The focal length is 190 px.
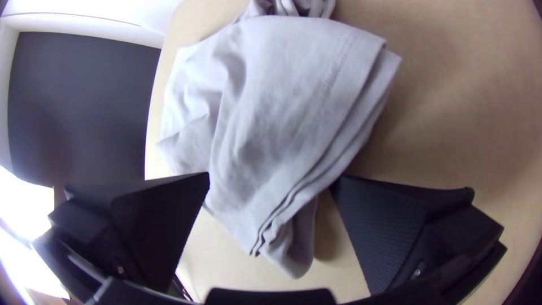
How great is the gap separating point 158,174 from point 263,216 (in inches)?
16.04

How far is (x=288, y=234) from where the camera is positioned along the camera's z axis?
0.348ft

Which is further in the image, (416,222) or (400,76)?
(400,76)

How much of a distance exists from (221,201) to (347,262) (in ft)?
0.34

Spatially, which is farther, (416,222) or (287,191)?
(287,191)

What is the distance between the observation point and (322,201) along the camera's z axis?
126 millimetres

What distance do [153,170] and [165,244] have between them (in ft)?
1.59

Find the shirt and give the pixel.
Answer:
(283,125)

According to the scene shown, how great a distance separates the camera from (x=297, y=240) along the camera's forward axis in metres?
0.11

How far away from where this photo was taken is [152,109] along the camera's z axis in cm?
47.5

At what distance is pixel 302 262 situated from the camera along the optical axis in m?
0.11

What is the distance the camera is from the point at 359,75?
78 millimetres

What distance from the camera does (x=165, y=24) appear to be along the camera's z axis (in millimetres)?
652

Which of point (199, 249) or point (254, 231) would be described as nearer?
point (254, 231)

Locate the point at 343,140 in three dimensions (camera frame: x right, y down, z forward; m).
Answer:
(0.034, 0.006, 0.085)

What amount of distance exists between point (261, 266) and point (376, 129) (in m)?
0.17

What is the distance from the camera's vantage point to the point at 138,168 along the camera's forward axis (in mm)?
1412

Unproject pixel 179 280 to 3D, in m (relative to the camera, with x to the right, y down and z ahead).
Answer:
(-0.255, 0.430, 0.377)
